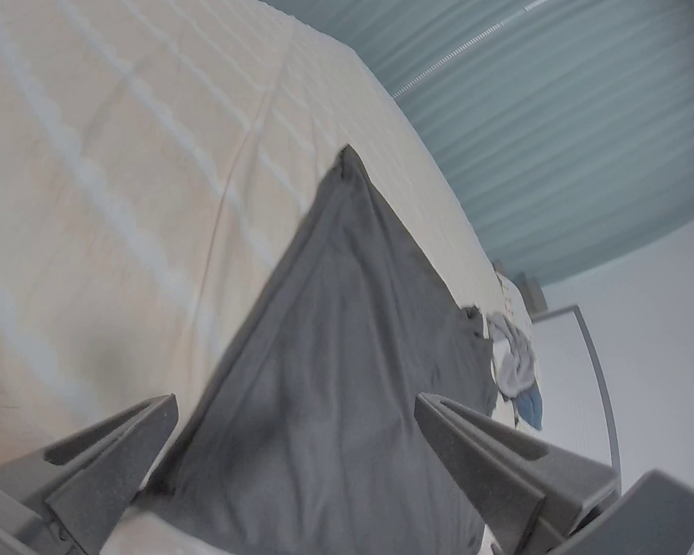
Prompt: Where along the depth axis is point [155, 136], counting from the camera?
A. 6.6 centimeters B. 3.4 centimeters C. 12.8 centimeters
Response: C

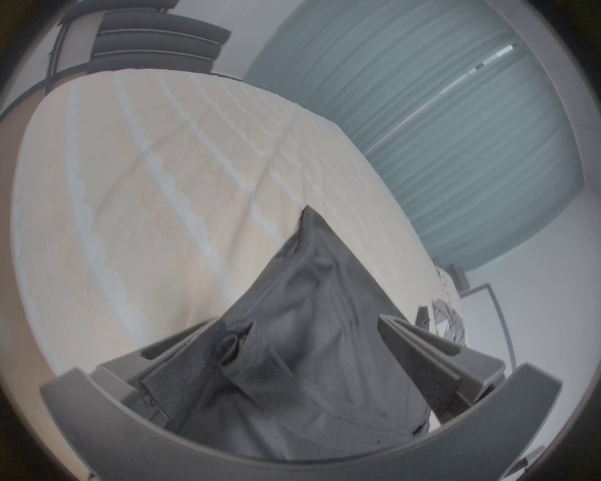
Prompt: Where along the depth axis is point [439, 231], counting from the camera?
A. 211.1 centimeters B. 79.8 centimeters C. 343.3 centimeters D. 129.8 centimeters
Response: D

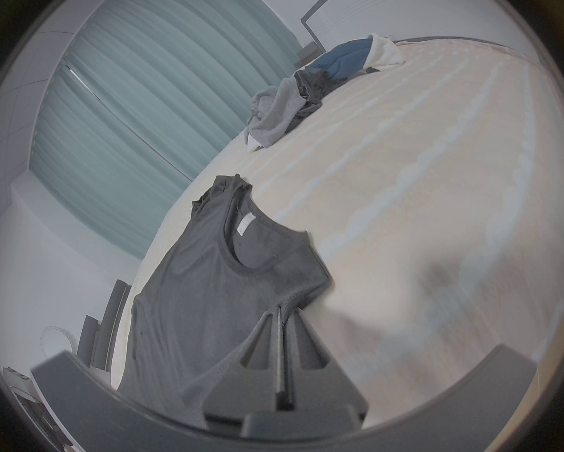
Prompt: Where along the depth axis is point [340, 331], counting from the camera?
A. 8.0 centimeters B. 5.3 centimeters
Response: A

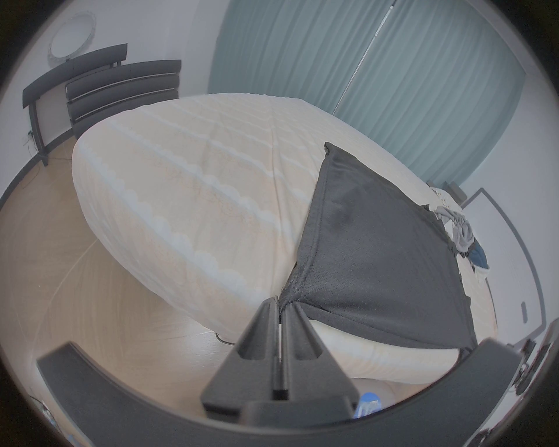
Prompt: Where along the depth axis is point [247, 219], counting from the camera?
A. 10.5 centimeters B. 5.1 centimeters C. 15.2 centimeters D. 7.3 centimeters
Response: C

